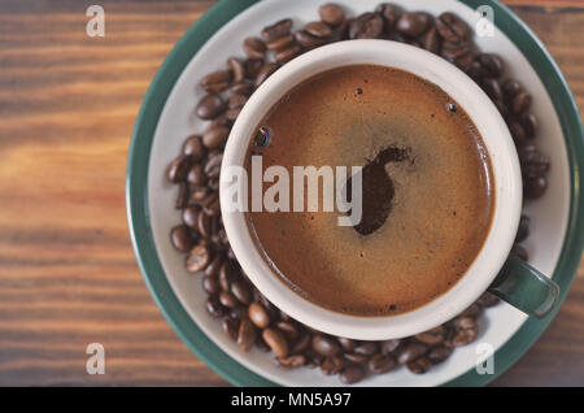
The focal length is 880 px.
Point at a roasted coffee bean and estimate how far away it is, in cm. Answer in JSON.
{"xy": [366, 26], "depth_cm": 28.5}
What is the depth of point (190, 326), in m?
0.294
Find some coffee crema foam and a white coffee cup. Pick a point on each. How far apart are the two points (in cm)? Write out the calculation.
Coffee crema foam: at (418, 185), depth ≈ 27.5 cm
White coffee cup: at (500, 214), depth ≈ 26.5 cm
Difference in the image plane ≈ 2.5 cm
Depth difference = 27.5 − 26.5 = 1.0 cm
Total distance = √(difference in the image plane² + depth difference²) = √(2.5² + 1.0²) = 2.7 cm
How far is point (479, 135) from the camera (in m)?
0.272
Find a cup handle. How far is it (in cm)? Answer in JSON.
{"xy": [524, 287], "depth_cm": 25.4}
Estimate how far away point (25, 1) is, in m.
0.326
